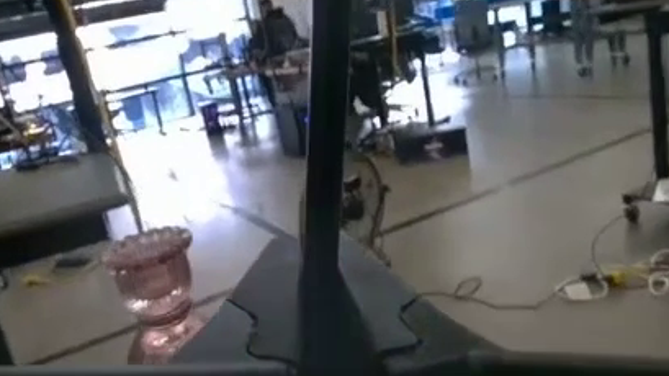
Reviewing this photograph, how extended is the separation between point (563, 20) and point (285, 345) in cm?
660.1

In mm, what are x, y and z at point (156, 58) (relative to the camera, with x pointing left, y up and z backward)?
(1864, 1361, -5290)

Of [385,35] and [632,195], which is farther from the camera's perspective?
[385,35]

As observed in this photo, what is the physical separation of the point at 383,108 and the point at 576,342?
2944 mm

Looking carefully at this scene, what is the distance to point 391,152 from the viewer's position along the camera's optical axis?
14.644ft

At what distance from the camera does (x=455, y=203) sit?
3.25 m

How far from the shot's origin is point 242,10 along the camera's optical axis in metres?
5.41

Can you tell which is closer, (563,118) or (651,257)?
(651,257)

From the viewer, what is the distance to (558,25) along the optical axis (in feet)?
19.58

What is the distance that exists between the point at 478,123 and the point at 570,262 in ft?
9.07

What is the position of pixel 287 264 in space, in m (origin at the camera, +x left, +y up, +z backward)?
(0.008, -0.013, -0.088)

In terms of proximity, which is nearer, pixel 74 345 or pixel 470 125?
pixel 74 345

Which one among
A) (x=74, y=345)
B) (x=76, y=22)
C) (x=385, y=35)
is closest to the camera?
(x=76, y=22)

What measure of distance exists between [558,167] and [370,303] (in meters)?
3.73

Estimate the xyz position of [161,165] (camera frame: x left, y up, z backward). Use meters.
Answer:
(1.716, 0.217, -5.055)

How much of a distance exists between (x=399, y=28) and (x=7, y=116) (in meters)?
2.99

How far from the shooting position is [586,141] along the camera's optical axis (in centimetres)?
394.0

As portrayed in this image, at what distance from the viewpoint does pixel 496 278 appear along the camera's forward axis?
2.37m

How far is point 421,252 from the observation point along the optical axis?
272.3 cm

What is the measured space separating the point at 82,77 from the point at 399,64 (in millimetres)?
3637

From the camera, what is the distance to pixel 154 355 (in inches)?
8.51

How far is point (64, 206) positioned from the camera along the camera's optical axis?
2.129ft

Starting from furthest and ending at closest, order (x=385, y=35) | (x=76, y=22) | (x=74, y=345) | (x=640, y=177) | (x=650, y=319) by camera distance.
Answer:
(x=385, y=35) > (x=640, y=177) > (x=74, y=345) > (x=650, y=319) > (x=76, y=22)
